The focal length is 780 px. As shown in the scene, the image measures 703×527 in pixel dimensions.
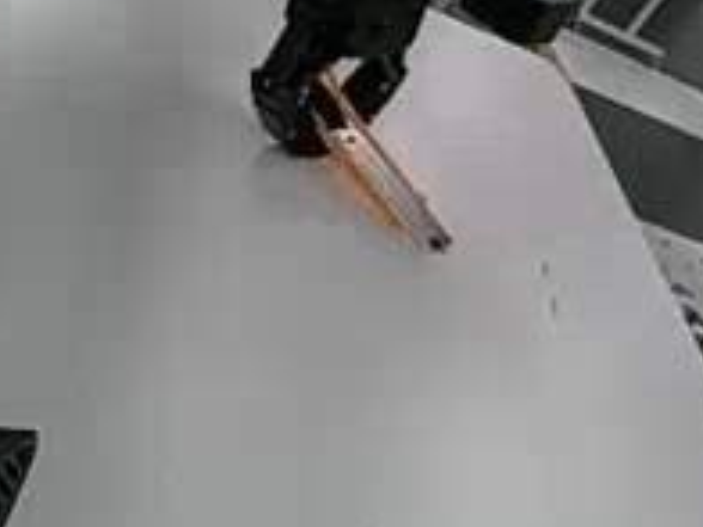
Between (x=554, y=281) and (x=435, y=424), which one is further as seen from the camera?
(x=554, y=281)

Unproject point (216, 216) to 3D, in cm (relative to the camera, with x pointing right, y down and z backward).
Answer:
(-8.1, -2.8, -46.3)

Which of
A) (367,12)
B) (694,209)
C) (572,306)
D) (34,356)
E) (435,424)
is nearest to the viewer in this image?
(34,356)

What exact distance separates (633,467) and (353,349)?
0.617 feet

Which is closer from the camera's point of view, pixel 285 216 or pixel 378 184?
pixel 285 216

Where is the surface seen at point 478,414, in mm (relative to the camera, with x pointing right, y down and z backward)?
(72, 85, -454)

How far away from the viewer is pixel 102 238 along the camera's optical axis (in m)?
0.409

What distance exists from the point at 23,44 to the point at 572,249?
1.420 feet

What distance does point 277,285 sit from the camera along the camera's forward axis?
0.450 m

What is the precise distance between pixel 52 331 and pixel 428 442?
0.653ft

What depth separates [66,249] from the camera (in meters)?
0.393

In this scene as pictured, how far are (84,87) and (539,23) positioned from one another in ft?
0.931

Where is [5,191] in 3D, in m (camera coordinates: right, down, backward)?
(-0.182, -0.038, -0.400)

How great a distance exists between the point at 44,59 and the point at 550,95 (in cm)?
53.5

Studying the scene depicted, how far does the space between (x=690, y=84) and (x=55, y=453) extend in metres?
3.874

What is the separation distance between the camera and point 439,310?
0.502 meters

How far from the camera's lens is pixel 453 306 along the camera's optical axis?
51.1 centimetres

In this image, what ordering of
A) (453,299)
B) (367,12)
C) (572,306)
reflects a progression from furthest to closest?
(572,306), (453,299), (367,12)

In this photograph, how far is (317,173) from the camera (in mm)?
541

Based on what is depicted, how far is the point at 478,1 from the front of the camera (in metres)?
0.435

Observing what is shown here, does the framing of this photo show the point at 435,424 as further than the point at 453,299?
No

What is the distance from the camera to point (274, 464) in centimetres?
36.9

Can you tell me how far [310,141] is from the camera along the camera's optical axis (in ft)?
1.766
